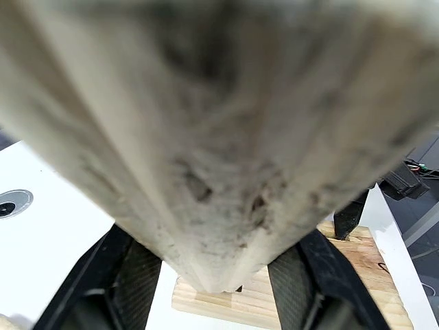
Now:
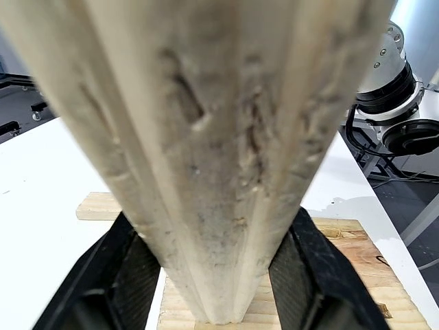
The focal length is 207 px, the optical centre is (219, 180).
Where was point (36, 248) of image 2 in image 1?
[97, 216]
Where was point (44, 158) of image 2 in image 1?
hidden
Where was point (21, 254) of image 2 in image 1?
[86, 220]
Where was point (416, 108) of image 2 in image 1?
hidden
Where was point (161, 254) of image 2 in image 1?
on the gripper
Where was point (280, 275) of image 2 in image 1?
on the gripper
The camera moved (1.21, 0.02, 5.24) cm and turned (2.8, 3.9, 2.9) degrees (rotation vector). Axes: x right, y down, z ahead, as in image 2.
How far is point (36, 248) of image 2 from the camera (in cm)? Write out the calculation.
Same point in image 1: (97, 216)
Lens distortion: small
With the camera's turn undone = (97, 216) rotated by (-2.8, -3.9, -2.9) degrees = (78, 235)
Disparity in x = 78 - 36 = 42 px
Pixels from centre = 78 - 219 = -141 px
Depth = (focal length * move right - pixels from centre * move ahead) / disparity = (207 * 1.21 - (-141) * 5.24) / 42 = (250.47 - (-738.84)) / 42 = 989.31 / 42 = 23.6 cm
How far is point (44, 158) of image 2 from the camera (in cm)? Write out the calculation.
Same point in image 1: hidden, so can't triangulate
Depth by eye: about 34.3 cm
